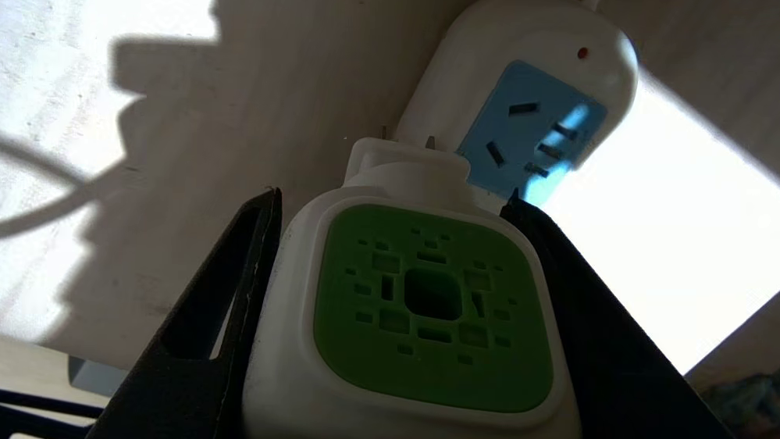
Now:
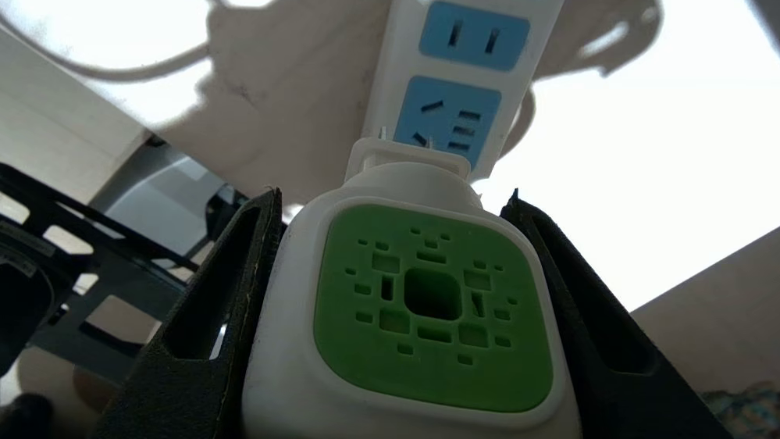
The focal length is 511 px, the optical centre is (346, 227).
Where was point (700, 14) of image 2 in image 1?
[630, 125]
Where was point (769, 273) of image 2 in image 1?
hidden
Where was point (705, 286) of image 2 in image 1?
hidden
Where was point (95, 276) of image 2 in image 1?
out of view
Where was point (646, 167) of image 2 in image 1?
[619, 275]
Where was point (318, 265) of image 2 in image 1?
on the gripper
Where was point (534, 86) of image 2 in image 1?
hidden
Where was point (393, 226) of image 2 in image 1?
on the gripper
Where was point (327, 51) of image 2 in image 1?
hidden
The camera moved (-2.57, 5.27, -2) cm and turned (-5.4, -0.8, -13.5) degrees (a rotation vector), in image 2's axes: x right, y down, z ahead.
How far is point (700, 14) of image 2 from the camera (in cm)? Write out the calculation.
In image 1: (630, 125)
Lens distortion: small
Corrected for the turn = (630, 125) rotated by (5.4, 0.8, 13.5) degrees = (667, 146)
Shift in y = 146 - 14 = 132 px
Pixels from centre = 146 - 227 = -81 px
Depth = (focal length * move down - pixels from centre * move ahead) / shift = (511 * 5.27 - (-81) * (-2)) / 132 = (2692.97 - 162) / 132 = 2530.97 / 132 = 19.2 cm
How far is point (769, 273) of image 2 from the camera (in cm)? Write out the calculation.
In image 1: hidden, so can't triangulate
Depth by eye ~ 110.7 cm
